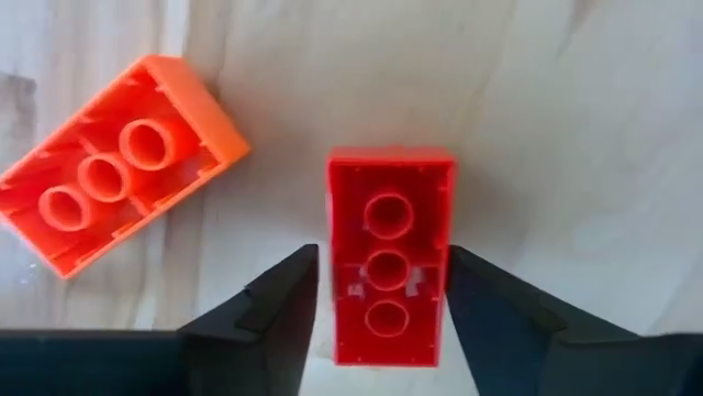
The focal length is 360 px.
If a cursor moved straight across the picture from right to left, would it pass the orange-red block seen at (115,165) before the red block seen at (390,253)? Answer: No.
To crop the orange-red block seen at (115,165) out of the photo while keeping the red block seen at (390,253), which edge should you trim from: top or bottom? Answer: Top.
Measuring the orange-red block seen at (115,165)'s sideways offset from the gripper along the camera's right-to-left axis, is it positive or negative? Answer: Positive.
